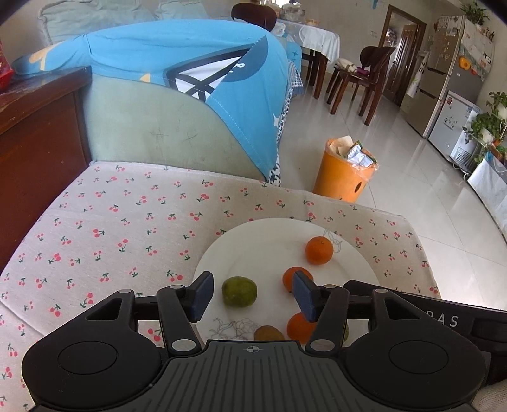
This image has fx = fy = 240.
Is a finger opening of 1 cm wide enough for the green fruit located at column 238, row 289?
nope
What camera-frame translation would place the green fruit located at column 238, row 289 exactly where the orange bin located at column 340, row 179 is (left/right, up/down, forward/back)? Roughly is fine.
right 29 cm, then up 19 cm, then forward 52 cm
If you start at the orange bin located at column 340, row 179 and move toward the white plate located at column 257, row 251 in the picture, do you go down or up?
down
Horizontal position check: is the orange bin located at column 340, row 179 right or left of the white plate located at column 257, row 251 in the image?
right
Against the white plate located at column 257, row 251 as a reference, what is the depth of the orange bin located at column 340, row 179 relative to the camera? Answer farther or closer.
farther
